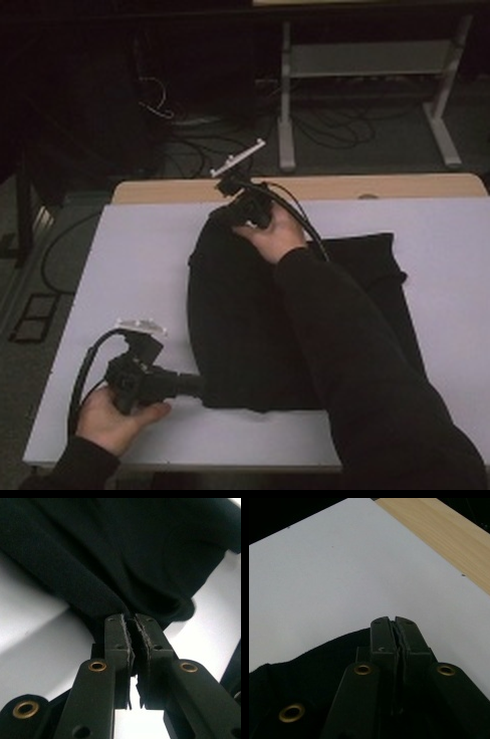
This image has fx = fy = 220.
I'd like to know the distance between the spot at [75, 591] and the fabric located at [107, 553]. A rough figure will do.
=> 6 cm.
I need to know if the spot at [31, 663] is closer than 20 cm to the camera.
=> Yes.
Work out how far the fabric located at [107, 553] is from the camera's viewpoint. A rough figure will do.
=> 15 cm.
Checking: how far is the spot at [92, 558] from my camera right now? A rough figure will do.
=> 15 cm.
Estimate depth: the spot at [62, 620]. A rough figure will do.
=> 13 cm.
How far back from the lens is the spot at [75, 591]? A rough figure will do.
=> 10 cm.
